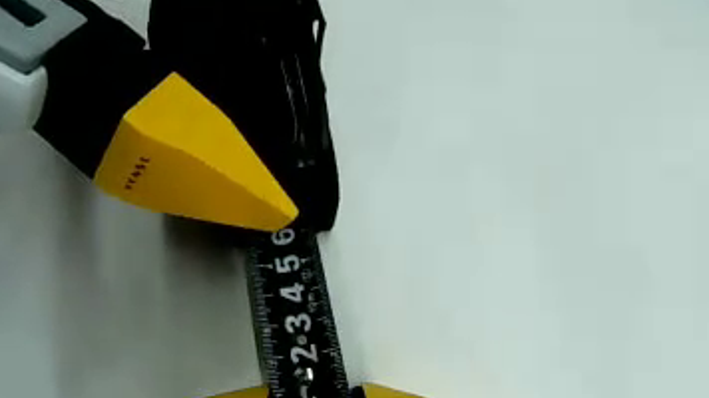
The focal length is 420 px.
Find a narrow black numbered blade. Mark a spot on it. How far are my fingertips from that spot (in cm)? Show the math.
Where the fingertips would meet: at (327, 369), depth ≈ 12.5 cm
Narrow black numbered blade: at (299, 349), depth ≈ 11.2 cm
Ahead = object depth - fingertip depth = 11.2 - 12.5 = -1.3 cm
Right of the fingertips ≈ -0.8 cm
Down from the fingertips ≈ -1.3 cm
Straight-line distance = √(ahead² + right² + down²) = √((-1.3)² + (-0.8)² + (-1.3)²) = 2.0 cm
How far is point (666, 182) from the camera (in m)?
0.15
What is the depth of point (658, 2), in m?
0.20
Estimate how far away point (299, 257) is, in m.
0.14
